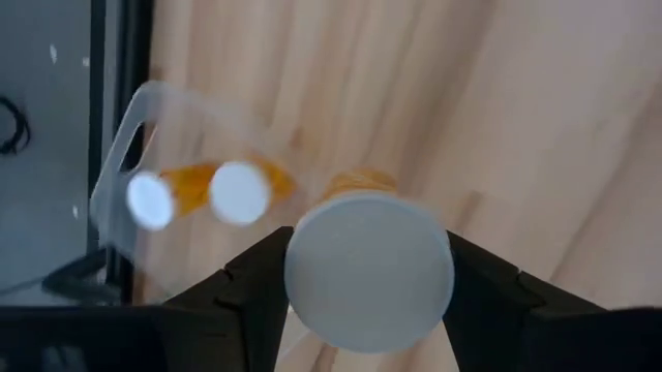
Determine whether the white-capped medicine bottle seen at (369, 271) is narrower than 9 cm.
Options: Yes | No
Yes
